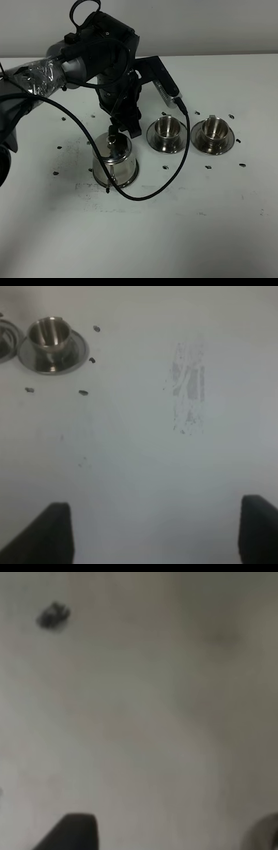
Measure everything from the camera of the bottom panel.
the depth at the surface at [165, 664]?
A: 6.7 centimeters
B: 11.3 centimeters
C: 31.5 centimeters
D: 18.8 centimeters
D
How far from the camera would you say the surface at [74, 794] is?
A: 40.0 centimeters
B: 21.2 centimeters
B
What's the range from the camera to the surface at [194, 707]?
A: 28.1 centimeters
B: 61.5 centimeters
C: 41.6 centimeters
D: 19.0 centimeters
D
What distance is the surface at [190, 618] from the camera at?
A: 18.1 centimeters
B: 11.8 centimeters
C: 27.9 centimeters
A
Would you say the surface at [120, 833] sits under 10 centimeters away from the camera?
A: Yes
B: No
B
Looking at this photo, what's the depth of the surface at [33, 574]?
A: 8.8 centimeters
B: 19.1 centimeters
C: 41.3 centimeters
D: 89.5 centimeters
B
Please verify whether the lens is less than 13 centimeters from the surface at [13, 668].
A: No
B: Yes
A
